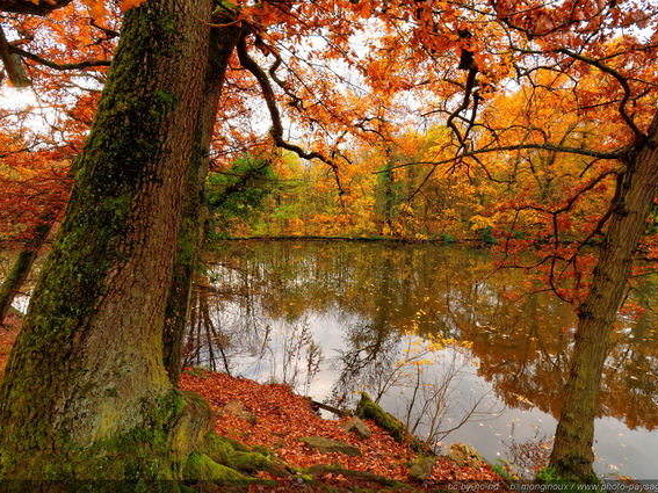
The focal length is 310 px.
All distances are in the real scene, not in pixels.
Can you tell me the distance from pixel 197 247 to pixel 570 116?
1485cm

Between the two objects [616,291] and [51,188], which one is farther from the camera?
[51,188]

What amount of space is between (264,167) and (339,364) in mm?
5507

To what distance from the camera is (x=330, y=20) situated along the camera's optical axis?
3.35m

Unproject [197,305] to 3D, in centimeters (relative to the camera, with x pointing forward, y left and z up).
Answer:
(945, 407, -183)

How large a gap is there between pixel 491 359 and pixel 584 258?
4.11 metres

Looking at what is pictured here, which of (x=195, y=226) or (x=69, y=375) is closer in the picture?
(x=69, y=375)

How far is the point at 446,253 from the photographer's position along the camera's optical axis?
85.0 feet

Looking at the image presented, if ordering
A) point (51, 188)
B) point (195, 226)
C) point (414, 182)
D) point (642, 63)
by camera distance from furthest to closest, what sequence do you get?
point (414, 182), point (51, 188), point (642, 63), point (195, 226)

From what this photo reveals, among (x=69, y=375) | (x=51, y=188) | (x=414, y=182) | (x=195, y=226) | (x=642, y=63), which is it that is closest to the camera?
(x=69, y=375)

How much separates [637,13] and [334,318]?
9925 millimetres

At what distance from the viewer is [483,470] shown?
4448 millimetres

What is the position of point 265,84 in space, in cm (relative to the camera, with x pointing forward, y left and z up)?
(365, 76, 192)

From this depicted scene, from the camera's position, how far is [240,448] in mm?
3034

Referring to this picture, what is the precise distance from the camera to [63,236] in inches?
62.3

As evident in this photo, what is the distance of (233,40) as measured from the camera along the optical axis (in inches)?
109

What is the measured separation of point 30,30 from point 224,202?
15.7 feet

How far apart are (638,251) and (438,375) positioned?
5.04m

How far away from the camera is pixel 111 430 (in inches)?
62.6

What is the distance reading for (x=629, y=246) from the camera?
357 centimetres

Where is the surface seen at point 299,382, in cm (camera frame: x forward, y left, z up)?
(770, 74, -339)

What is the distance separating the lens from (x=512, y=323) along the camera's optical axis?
10.8 metres
